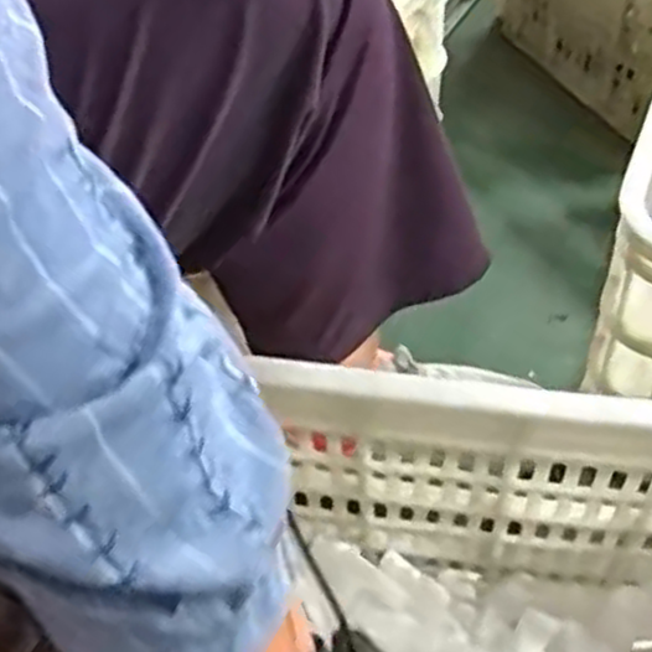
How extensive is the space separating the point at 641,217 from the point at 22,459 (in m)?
0.38

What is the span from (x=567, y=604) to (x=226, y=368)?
0.34m

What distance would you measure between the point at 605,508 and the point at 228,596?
0.891ft

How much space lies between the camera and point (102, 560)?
0.33m

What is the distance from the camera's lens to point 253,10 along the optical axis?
1.190 feet

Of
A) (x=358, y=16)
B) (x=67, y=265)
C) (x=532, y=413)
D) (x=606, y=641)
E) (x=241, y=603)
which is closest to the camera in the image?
(x=67, y=265)

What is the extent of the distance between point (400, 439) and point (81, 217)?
0.827ft

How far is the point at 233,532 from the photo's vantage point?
13.86 inches

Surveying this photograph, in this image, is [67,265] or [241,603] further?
[241,603]

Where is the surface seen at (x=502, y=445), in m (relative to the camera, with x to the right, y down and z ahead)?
(0.093, 0.062, 0.477)

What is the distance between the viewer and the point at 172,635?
355 millimetres

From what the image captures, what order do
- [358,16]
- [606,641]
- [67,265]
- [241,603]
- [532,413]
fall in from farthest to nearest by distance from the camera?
[606,641]
[532,413]
[358,16]
[241,603]
[67,265]

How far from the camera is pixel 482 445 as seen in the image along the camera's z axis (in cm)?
48.0

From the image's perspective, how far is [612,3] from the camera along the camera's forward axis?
2.804ft

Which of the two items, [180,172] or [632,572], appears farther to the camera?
[632,572]

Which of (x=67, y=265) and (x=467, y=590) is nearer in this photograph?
(x=67, y=265)

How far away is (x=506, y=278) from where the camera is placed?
34.67 inches

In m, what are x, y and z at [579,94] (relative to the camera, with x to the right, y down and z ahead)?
(0.285, -0.259, 0.968)

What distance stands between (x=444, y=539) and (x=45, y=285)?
15.70 inches

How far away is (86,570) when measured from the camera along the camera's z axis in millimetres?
325

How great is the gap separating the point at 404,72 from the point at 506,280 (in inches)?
17.65

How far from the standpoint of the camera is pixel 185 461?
0.33 m

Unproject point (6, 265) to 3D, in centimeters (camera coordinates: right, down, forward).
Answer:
(-8.8, -1.8, 26.0)
